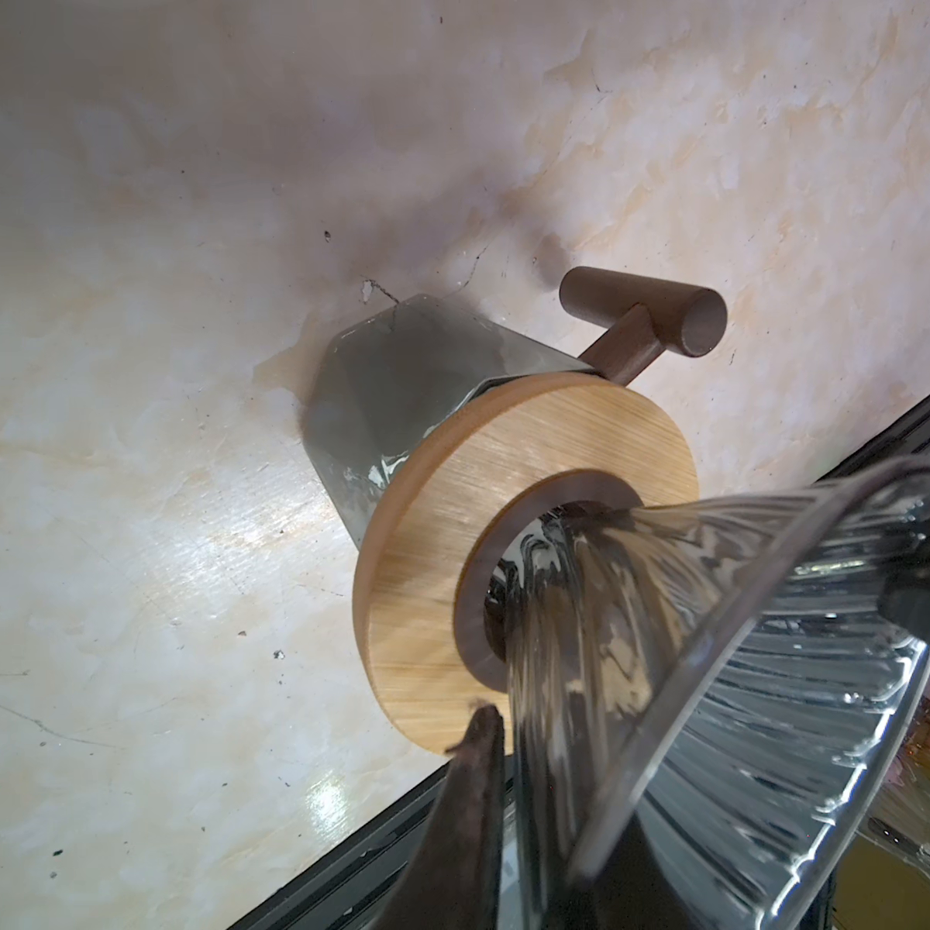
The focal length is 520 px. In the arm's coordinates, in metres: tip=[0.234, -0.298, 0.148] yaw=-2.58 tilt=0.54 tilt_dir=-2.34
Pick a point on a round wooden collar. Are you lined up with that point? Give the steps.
Round wooden collar: pixel (543, 428)
Spot straight below the gripper: (452, 633)
Offset right in the picture ≈ 0.024 m
Offset up in the picture ≈ 0.044 m
Picture right, in the arm's axes = (cos(yaw), sin(yaw)) = (cos(-2.58), sin(-2.58)) = (-0.846, -0.533)
Picture up, in the arm's axes = (-sin(yaw), cos(yaw)) = (0.533, -0.846)
Move = offset right * picture right + offset up * picture up = 0.024 * (-0.846, -0.533) + 0.044 * (0.533, -0.846) = (0.003, -0.050) m
Goal = tip + move = (0.234, -0.298) + (0.003, -0.050) = (0.237, -0.348) m
Distance to move = sqrt(0.003^2 + (-0.050)^2) = 0.050 m
Lined up (within 0.02 m)? 0.050 >= 0.02, so no
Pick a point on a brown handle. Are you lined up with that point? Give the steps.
Brown handle: pixel (656, 315)
Spot straight below the gripper: (452, 633)
Offset right in the picture ≈ 0.079 m
Offset up in the picture ≈ 0.061 m
Picture right, in the arm's axes = (cos(yaw), sin(yaw)) = (cos(-2.58), sin(-2.58)) = (-0.846, -0.533)
Picture up, in the arm's axes = (-sin(yaw), cos(yaw)) = (0.533, -0.846)
Move = offset right * picture right + offset up * picture up = 0.079 * (-0.846, -0.533) + 0.061 * (0.533, -0.846) = (-0.034, -0.094) m
Goal = tip + move = (0.234, -0.298) + (-0.034, -0.094) = (0.200, -0.392) m
Distance to move = sqrt((-0.034)^2 + (-0.094)^2) = 0.100 m
Lined up (within 0.02 m)? 0.100 >= 0.02, so no
